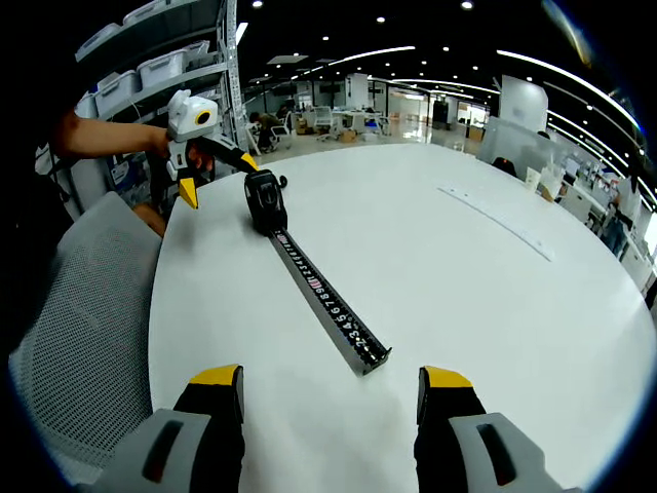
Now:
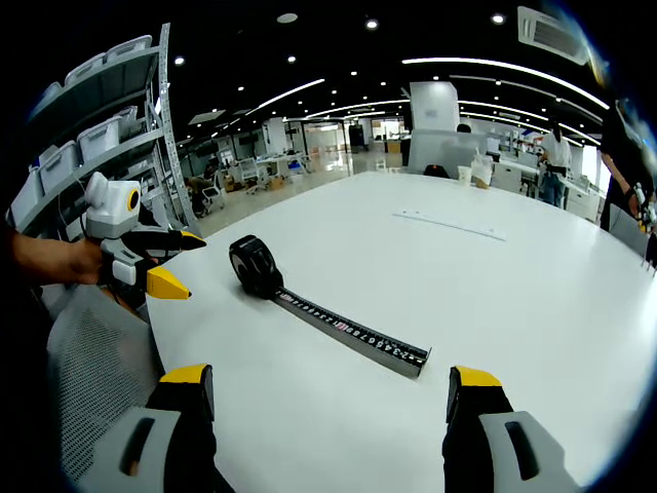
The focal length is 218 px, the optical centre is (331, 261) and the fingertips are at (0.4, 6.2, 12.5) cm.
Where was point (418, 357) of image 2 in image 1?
[374, 352]
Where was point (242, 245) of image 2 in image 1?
[253, 177]
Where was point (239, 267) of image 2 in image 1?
[248, 198]
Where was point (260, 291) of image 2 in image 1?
[258, 225]
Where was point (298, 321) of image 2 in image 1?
[280, 265]
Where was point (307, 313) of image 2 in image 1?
[291, 259]
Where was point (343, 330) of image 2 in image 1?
[313, 288]
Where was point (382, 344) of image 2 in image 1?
[343, 319]
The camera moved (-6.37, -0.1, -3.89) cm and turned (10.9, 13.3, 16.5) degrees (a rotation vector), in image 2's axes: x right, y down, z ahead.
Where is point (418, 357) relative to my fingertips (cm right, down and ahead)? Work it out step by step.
In image 1: (374, 352)
Lens distortion: too large to triangulate
Depth by eye: about 18.3 cm
Right of the camera: about 8.4 cm
Down from the camera: about 9.1 cm
From the fingertips = (right, down, depth) - fingertips = (8.4, 9.1, 18.3) - (0.4, 6.2, 12.5) = (8.0, 2.9, 5.8) cm
Would closing now pinch that exact spot? no
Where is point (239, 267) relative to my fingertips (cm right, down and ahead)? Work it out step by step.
In image 1: (248, 198)
Lens distortion: small
With the camera's turn undone = (248, 198) rotated by (-10.9, -13.3, -16.5) degrees = (176, 272)
Disparity in x = 176 - 239 = -63 px
Pixels from centre = 176 - 331 = -155 px
Depth = (focal length * move right - pixels from centre * move ahead) / disparity = (218 * (-6.37) - (-155) * (-3.89)) / (-63) = (-1388.66 - 602.95) / (-63) = -1991.61 / (-63) = 31.6 cm
Right of the camera: about -14.3 cm
Down from the camera: about 0.9 cm
From the fingertips = (right, down, depth) - fingertips = (-14.3, 0.9, 31.6) - (0.4, 6.2, 12.5) = (-14.7, -5.3, 19.1) cm
Would closing now pinch that exact spot? no
